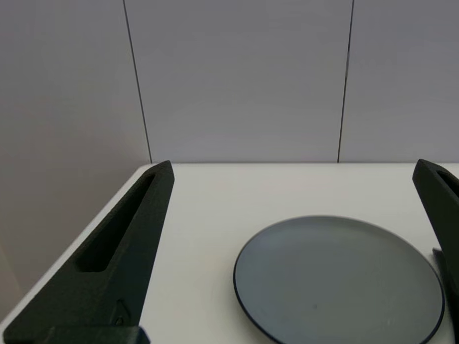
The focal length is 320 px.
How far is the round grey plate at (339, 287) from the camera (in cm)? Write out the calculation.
Physical span ≈ 22.0 cm
Edges: (234, 285), (439, 282)
Apparent span = √((439 − 234)² + (285 − 282)²) = 205 px
Distance = focal length × physical span ÷ apparent span = 320 × 22.0 ÷ 205 = 34.3 cm
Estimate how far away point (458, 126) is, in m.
0.66
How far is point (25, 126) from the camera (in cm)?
63.9
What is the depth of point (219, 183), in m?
0.61
